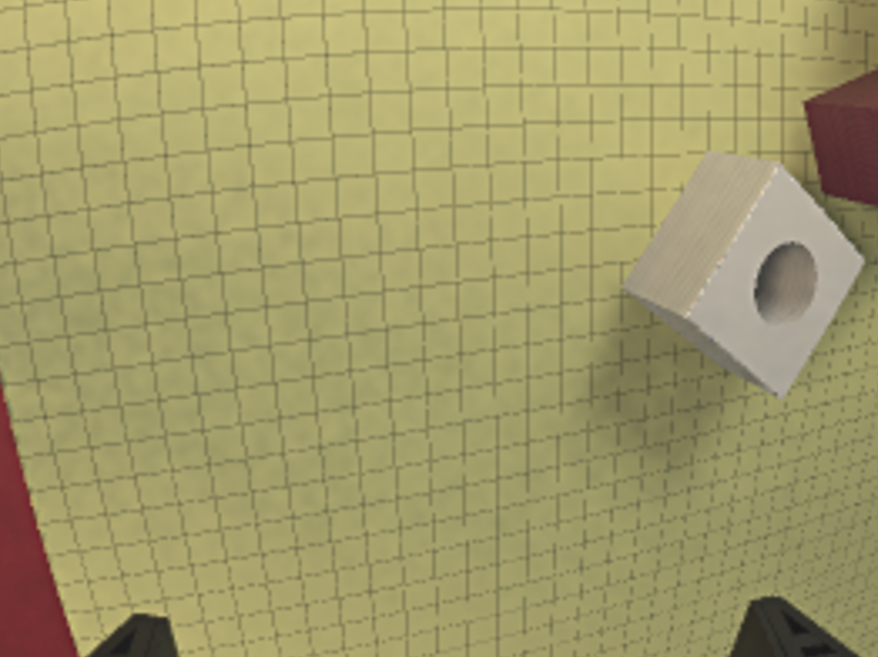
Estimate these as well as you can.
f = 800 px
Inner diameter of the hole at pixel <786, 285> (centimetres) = 3
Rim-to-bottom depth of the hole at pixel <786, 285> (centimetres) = 3
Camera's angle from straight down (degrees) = 25
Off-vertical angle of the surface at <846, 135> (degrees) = 0
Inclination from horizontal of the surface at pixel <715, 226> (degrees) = 90
